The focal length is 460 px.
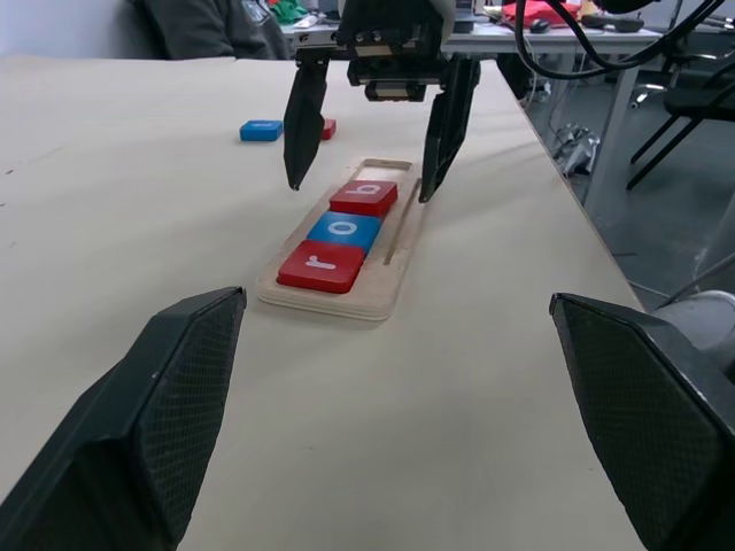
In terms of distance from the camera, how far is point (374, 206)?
24.6 centimetres

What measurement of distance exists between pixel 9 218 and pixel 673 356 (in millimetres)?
329

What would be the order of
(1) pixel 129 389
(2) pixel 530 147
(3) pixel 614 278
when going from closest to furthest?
1. (1) pixel 129 389
2. (3) pixel 614 278
3. (2) pixel 530 147

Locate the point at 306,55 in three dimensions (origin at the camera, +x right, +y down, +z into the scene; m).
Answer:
(-0.033, -0.120, 0.241)

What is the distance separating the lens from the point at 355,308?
18.7 cm

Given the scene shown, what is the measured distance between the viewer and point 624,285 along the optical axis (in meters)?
0.216

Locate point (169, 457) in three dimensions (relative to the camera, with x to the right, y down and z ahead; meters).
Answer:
(-0.028, 0.025, 0.063)

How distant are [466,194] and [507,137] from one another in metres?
0.143

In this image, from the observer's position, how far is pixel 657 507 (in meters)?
0.066

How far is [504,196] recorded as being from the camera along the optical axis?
28.9cm

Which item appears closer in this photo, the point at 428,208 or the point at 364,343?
the point at 364,343

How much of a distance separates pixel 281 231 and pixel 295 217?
1.7cm

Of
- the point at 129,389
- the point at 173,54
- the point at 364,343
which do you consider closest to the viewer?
the point at 129,389

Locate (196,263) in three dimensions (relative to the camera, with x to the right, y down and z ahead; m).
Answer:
(-0.084, -0.008, 0.221)

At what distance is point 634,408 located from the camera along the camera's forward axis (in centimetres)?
7.1

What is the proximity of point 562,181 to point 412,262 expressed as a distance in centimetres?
16.0

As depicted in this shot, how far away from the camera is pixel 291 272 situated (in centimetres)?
19.7

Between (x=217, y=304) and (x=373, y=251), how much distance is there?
0.142 metres

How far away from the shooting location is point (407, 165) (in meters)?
0.319

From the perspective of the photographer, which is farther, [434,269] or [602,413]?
[434,269]

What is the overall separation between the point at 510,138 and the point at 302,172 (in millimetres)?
220

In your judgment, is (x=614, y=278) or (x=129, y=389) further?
(x=614, y=278)

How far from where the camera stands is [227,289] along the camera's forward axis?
9.9 centimetres
